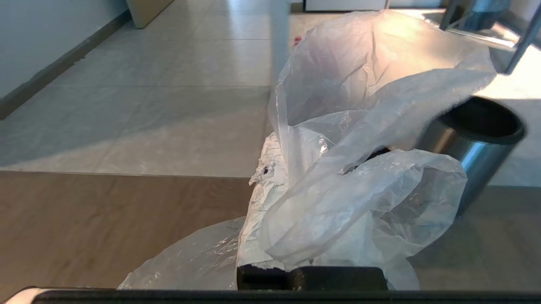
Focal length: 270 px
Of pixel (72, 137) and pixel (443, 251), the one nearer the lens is pixel (443, 251).
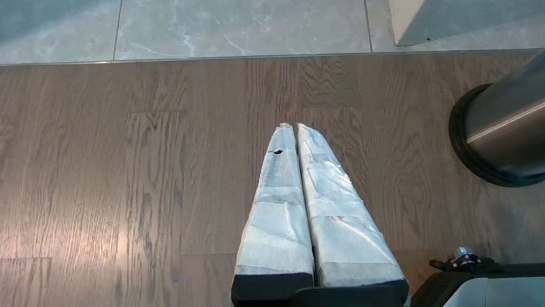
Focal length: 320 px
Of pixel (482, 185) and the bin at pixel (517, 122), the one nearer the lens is the bin at pixel (517, 122).
